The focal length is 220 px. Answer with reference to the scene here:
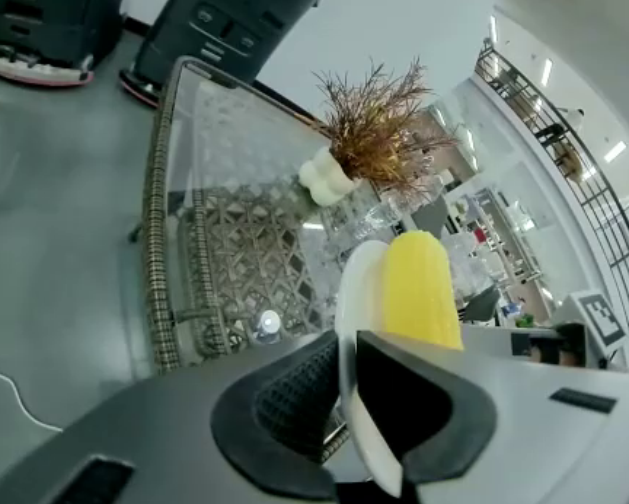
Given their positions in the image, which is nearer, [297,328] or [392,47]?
[297,328]

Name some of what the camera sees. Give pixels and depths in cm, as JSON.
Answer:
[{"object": "corn", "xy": [420, 287], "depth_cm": 12.7}, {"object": "plate", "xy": [364, 293], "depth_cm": 12.6}]

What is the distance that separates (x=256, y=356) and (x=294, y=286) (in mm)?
215

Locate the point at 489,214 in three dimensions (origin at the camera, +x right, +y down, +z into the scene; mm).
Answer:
(3359, -649, 3389)

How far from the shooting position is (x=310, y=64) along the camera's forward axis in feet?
4.982

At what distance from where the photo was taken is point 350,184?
360 mm

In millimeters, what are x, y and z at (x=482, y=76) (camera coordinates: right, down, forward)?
(3688, -3896, 3103)

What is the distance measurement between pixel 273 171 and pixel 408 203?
1.015 ft

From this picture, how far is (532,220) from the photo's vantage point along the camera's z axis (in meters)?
2.857

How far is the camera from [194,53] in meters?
0.710

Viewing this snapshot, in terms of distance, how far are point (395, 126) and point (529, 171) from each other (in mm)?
4675

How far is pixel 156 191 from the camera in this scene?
19.3 centimetres

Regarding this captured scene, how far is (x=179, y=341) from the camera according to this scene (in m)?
0.170

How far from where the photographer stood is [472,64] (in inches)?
70.04

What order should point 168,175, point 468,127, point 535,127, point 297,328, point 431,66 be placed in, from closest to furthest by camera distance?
point 168,175, point 297,328, point 431,66, point 535,127, point 468,127

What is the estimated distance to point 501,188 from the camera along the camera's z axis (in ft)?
10.613

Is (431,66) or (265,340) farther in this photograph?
(431,66)

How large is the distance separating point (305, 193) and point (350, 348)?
1.113ft
